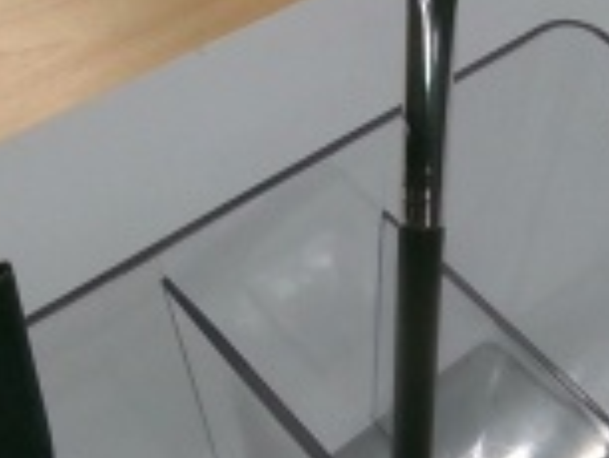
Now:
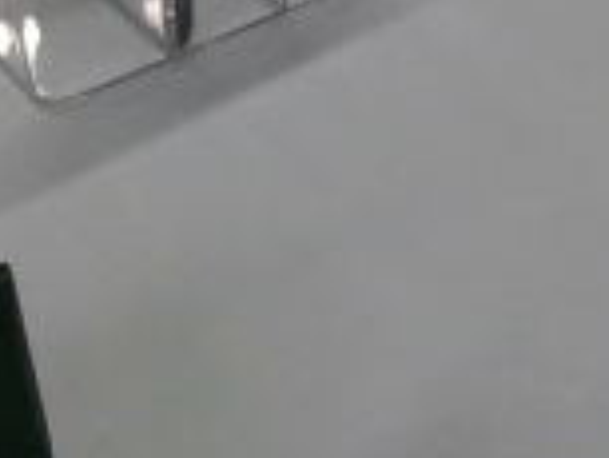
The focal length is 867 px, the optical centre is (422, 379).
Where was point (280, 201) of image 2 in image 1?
out of view
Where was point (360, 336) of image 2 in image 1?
out of view
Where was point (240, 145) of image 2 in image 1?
out of view
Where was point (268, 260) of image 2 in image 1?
out of view
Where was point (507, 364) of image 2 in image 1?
out of view
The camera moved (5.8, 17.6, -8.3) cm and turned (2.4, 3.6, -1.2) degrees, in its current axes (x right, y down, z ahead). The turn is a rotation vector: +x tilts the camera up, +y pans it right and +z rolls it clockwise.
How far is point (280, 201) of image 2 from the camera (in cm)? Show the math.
Match in image 1: out of view, so can't triangulate
Estimated depth ≈ 23.8 cm
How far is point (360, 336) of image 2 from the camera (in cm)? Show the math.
Match in image 1: out of view, so can't triangulate
Estimated depth ≈ 21.7 cm
